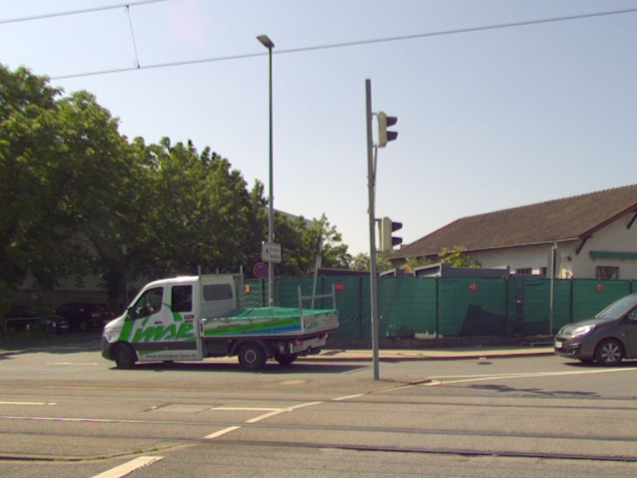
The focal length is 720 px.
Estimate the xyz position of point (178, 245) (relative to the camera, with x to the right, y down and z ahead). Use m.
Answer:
(-7.37, 0.37, 38.86)

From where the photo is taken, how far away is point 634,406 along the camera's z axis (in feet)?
31.5

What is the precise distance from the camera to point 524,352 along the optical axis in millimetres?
20366

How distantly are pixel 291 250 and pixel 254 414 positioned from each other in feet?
153

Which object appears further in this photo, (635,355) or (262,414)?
(635,355)

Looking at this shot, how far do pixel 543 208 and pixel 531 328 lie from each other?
2403 centimetres

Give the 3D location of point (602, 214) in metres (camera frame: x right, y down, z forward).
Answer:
(14.24, -1.19, 35.50)

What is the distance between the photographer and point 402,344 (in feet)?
69.0

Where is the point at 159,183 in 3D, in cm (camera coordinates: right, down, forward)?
(-783, -265, 3652)

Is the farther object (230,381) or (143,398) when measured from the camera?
(230,381)

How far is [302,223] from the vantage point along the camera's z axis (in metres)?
66.4

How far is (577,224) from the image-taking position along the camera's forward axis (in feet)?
117

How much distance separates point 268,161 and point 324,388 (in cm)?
1107

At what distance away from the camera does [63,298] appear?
4275 centimetres

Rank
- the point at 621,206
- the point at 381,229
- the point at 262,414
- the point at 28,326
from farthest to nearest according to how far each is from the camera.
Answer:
the point at 621,206
the point at 28,326
the point at 381,229
the point at 262,414

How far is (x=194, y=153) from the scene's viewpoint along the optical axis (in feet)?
161

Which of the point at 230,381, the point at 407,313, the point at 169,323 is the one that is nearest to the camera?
the point at 230,381

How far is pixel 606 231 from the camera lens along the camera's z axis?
113 feet

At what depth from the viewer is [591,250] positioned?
34.1 m

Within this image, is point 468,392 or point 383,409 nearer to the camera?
point 383,409

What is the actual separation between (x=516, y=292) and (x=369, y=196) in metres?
10.9

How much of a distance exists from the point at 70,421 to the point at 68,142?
2389 cm

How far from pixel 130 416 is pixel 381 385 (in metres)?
4.67
